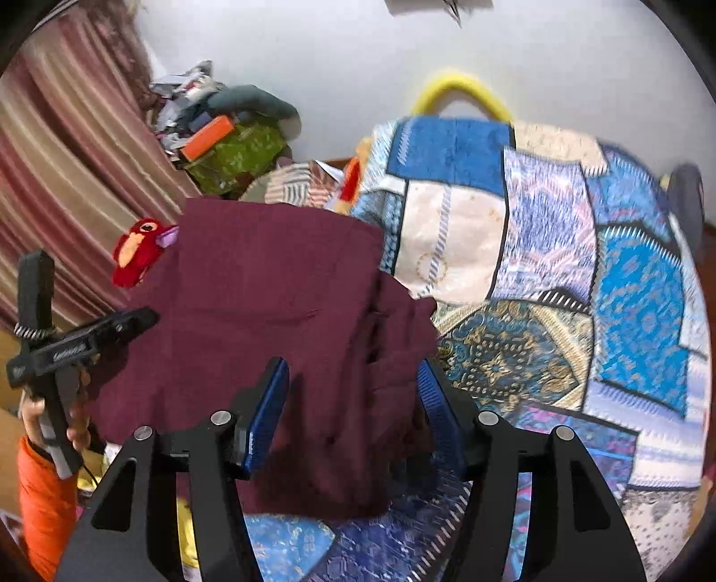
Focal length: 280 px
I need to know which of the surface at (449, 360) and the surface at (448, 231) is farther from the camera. the surface at (448, 231)
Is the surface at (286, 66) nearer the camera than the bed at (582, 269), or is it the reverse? the bed at (582, 269)
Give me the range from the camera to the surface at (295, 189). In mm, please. about 759 millimetres
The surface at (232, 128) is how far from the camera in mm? about 997 millimetres
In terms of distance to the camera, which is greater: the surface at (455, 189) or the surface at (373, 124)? the surface at (373, 124)
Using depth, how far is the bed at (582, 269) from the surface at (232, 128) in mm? about 1319 millimetres
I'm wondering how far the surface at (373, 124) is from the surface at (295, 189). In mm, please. about 672 millimetres
